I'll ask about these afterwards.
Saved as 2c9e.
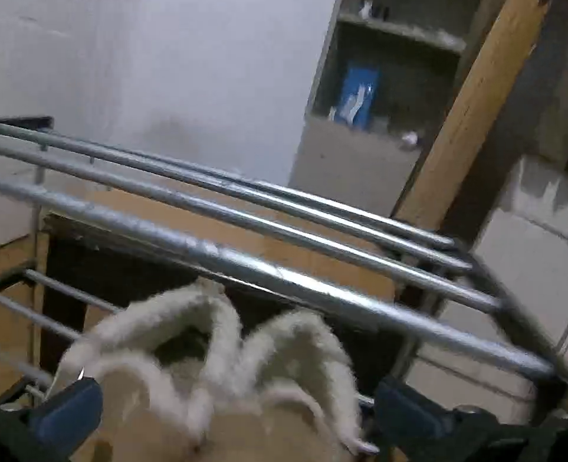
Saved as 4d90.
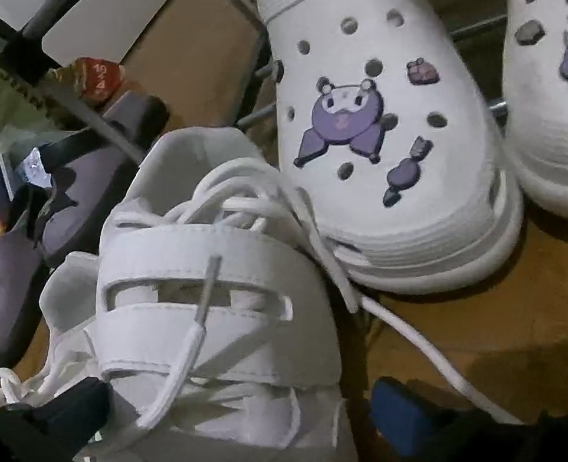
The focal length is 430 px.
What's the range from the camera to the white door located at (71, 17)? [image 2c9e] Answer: 1.27 m
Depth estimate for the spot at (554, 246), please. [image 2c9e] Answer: 1.02 m
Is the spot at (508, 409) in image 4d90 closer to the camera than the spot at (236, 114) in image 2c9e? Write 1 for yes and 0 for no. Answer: 1
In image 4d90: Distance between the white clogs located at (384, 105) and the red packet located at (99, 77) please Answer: 0.90 m
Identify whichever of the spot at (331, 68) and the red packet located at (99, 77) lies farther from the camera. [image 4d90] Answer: the red packet located at (99, 77)
